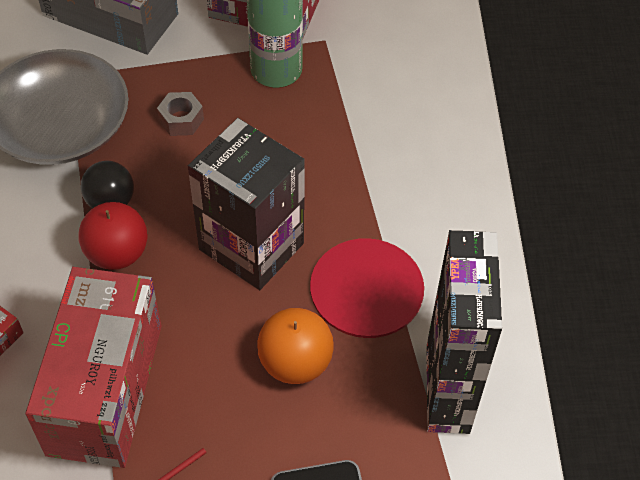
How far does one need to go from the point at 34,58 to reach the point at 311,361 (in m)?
0.442

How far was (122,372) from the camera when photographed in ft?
2.862

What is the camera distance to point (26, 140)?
3.603ft

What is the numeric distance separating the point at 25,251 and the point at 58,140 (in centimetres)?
12.6

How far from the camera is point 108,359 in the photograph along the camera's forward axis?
0.878 metres

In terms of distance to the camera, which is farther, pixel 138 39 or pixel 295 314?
pixel 138 39

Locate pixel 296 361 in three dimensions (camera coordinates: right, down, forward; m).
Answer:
(-0.019, 0.099, 0.918)

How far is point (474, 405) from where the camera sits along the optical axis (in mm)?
892

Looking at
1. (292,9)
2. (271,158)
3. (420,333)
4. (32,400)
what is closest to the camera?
(32,400)

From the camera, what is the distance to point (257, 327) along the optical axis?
0.991 m

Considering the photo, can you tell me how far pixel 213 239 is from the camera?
998 mm

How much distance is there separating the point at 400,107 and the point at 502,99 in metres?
1.139

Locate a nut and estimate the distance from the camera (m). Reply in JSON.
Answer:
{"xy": [178, 105], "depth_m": 1.119}

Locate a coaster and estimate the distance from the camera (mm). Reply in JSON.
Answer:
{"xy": [367, 288], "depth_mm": 1011}

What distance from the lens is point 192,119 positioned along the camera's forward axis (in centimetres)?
109.5

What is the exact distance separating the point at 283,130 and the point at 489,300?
1.255ft

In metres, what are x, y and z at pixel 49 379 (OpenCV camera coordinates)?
(-0.208, 0.107, 0.868)

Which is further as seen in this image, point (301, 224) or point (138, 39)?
point (138, 39)

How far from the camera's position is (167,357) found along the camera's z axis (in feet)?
3.194
